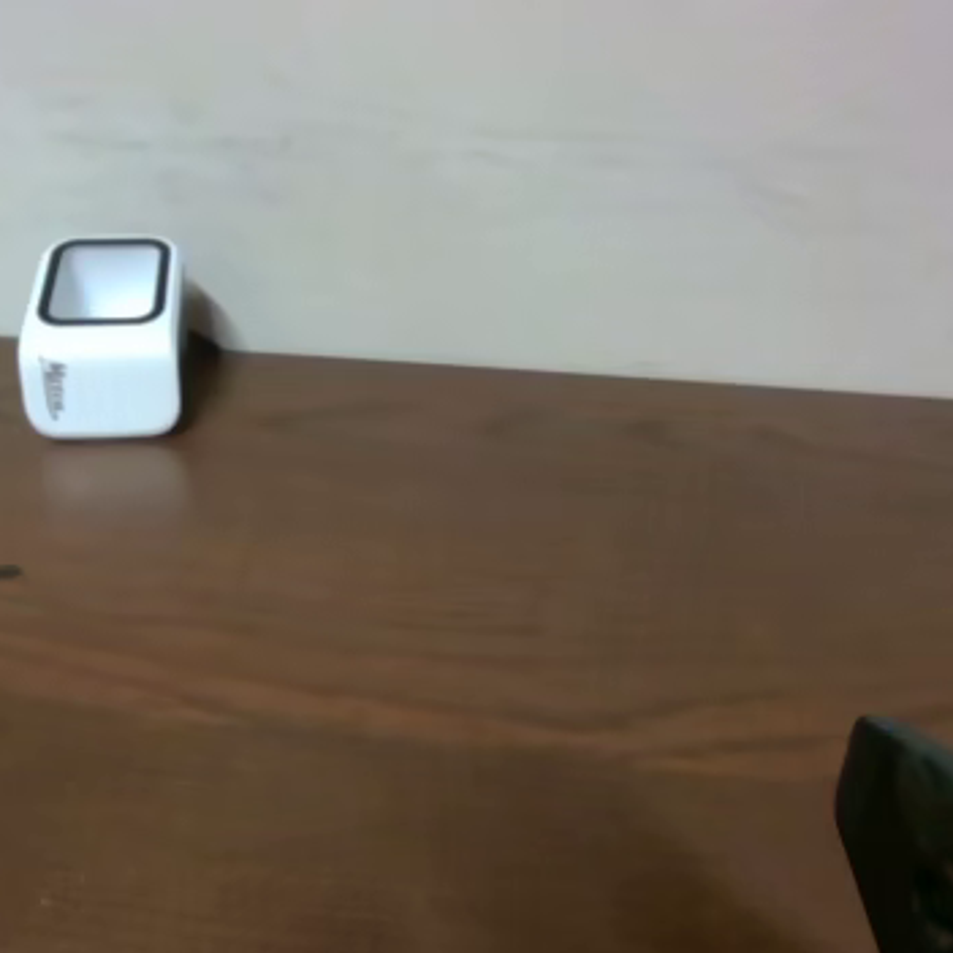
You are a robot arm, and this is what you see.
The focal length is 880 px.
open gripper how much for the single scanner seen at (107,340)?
9 cm
